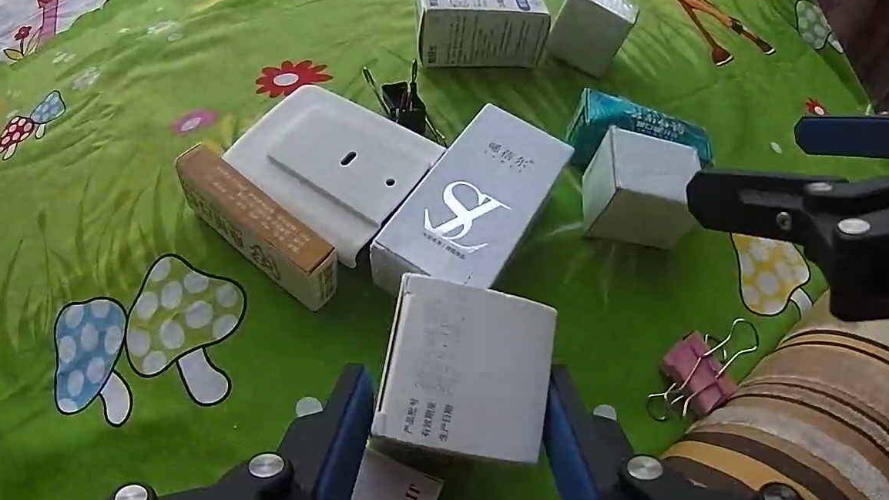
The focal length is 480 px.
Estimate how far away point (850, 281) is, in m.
0.068
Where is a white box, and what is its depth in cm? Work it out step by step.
Position in the image: (467, 367)
Edges: (452, 454), (486, 289)
Span in the image = sqrt((486 - 452)**2 + (454 - 289)**2) = 168 px
True span ~ 3.9 cm
Distance from the camera = focal length * true span / span in the image = 480 * 3.9 / 168 = 11.1 cm
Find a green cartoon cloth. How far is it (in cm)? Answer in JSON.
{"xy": [133, 26], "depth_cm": 25.6}
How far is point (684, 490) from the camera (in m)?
0.067
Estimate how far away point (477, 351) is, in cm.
10.5
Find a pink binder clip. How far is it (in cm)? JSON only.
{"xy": [698, 364], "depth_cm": 16.8}
